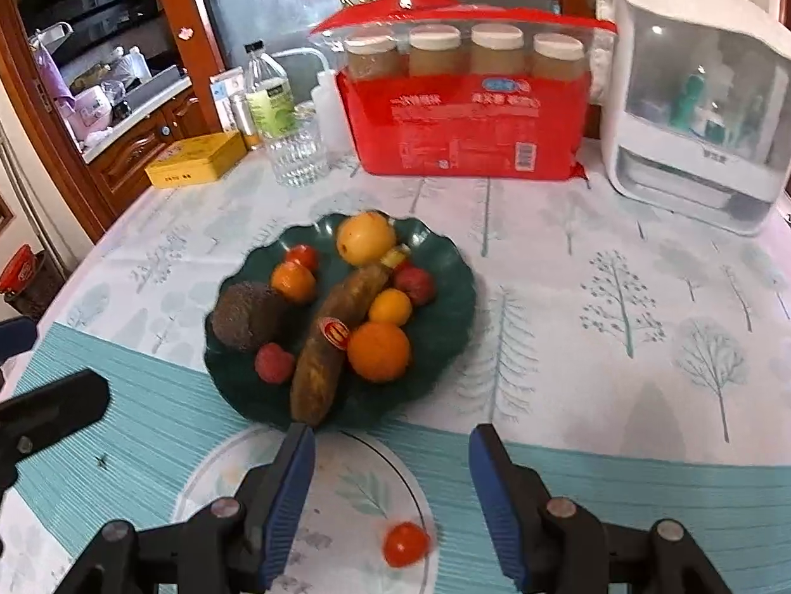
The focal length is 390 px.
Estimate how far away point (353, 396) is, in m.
0.287
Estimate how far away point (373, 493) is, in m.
0.248
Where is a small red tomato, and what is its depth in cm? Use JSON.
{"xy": [406, 544], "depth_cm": 20.3}
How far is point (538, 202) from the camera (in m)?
0.411
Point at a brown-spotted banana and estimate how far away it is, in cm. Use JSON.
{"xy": [327, 339], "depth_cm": 28.2}
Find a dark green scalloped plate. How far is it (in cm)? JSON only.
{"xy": [454, 301], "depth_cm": 31.6}
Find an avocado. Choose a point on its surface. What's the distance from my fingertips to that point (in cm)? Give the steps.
Where the fingertips would meet: at (394, 438), depth ~ 12.9 cm
Avocado: at (248, 317), depth ~ 28.5 cm
Forward = object depth - fingertip depth = 28.5 - 12.9 = 15.6 cm
Right of the fingertips ~ -11.2 cm
Down from the fingertips ~ -4.7 cm
Straight-line distance = sqrt(forward**2 + right**2 + down**2) = sqrt(15.6**2 + (-11.2)**2 + (-4.7)**2) = 19.8 cm
